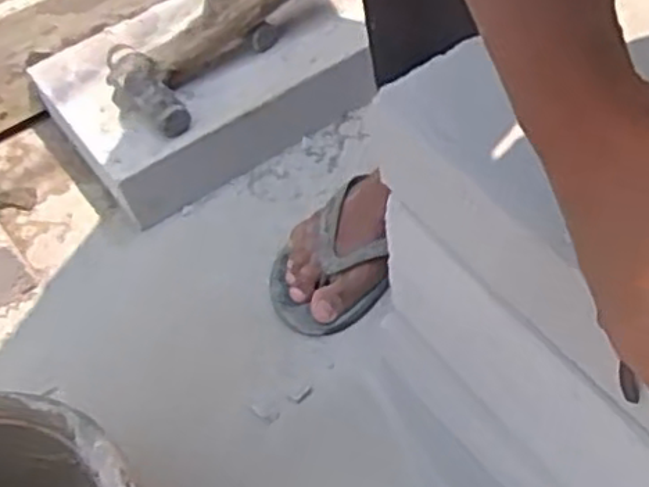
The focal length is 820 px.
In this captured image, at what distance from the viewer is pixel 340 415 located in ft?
2.309

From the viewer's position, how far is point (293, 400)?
73.0 centimetres

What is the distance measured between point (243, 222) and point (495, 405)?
0.361 metres

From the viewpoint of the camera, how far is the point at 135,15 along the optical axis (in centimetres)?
94.9

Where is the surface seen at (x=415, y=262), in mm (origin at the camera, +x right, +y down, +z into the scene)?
(66, 15, 583)

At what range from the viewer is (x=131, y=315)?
0.826 m

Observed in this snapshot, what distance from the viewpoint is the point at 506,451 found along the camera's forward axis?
603 mm

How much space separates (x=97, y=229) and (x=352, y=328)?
294 mm

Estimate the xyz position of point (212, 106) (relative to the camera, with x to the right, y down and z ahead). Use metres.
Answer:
(-0.104, -0.130, 0.851)

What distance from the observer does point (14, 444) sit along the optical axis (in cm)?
61.3

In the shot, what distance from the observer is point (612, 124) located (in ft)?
0.881

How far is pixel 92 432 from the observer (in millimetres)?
543

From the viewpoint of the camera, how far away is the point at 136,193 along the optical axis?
81.9cm

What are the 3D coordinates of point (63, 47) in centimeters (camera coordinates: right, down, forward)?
(-26.2, -19.5, 92.2)
